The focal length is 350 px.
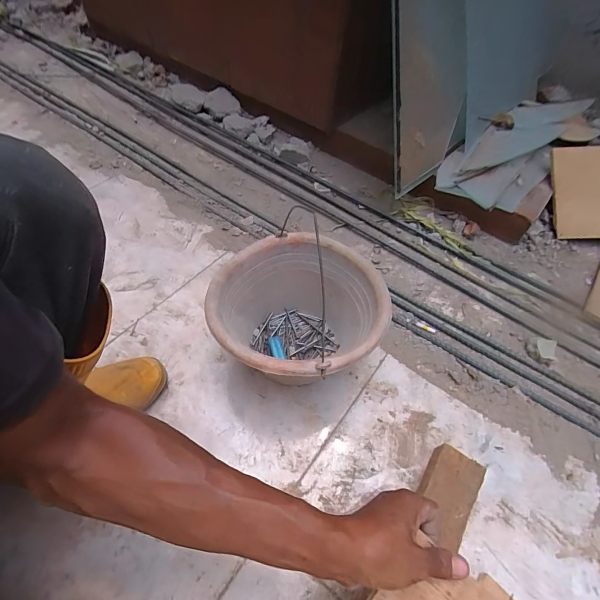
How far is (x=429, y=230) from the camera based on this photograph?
841mm

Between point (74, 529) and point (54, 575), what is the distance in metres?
0.05

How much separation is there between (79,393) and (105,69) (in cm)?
147.6

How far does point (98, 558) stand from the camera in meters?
0.45

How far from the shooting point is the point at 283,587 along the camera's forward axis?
44.0cm

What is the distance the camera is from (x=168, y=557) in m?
0.45

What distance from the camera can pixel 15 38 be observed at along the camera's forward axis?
1.48m

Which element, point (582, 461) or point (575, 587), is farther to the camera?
point (582, 461)

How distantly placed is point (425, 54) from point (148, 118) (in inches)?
32.63

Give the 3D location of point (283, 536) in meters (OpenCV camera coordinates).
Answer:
(-0.013, 0.184, 0.272)

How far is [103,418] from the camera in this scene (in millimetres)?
273

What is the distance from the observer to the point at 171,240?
2.604ft

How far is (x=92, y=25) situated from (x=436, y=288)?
1.71 metres

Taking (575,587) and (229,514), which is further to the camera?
(575,587)

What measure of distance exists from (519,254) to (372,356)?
0.47 m

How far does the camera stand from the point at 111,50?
139.2 centimetres

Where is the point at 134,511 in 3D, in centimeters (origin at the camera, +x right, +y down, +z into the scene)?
(-12.6, 16.0, 26.5)

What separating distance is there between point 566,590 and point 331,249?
0.57m

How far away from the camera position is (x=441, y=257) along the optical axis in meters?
0.80

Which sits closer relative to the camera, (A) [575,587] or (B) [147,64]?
(A) [575,587]

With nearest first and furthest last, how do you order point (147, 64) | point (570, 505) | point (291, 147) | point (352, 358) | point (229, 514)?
point (229, 514)
point (352, 358)
point (570, 505)
point (291, 147)
point (147, 64)

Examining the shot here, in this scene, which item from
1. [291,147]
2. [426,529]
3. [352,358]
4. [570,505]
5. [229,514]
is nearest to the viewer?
[229,514]

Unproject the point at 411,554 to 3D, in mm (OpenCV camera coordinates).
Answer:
(90, 204, 282)
